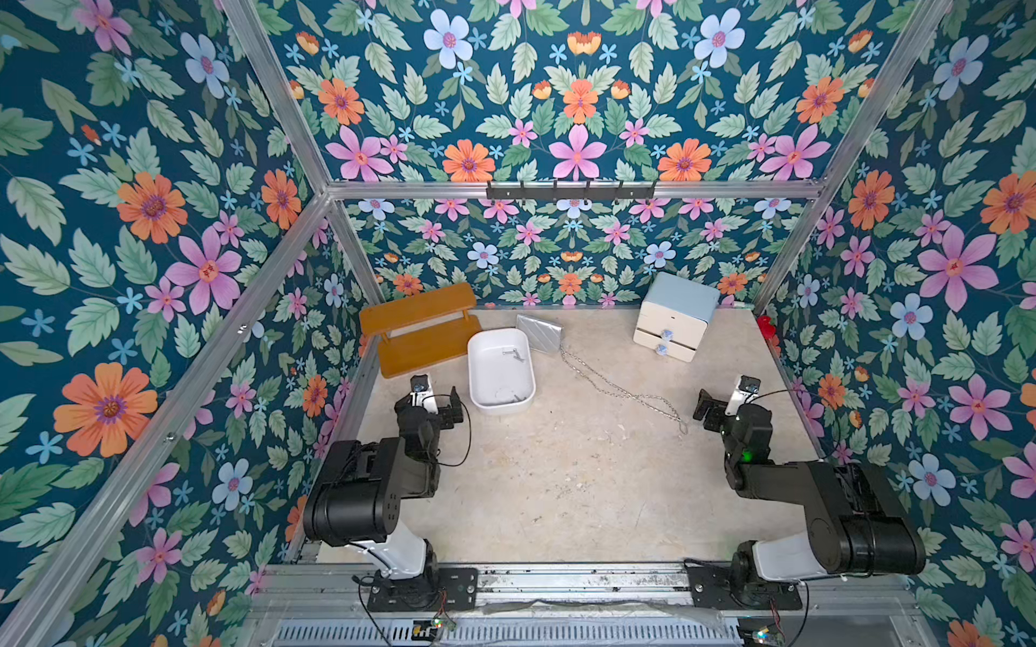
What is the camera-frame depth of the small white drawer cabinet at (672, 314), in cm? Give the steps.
Real span ≈ 18.0 cm
Edges: (638, 301), (706, 327)
Span in pixels = √((706 - 638)² + (327 - 301)²) = 73 px
Focal length ≈ 400 px
Depth = focal length × real span / span in pixels = 400 × 18.0 / 73 = 98.6 cm
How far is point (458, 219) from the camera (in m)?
1.03
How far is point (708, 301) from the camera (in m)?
1.02
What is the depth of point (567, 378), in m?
1.06
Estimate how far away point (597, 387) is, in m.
1.04
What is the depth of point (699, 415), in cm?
87.4
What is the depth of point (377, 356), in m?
1.13
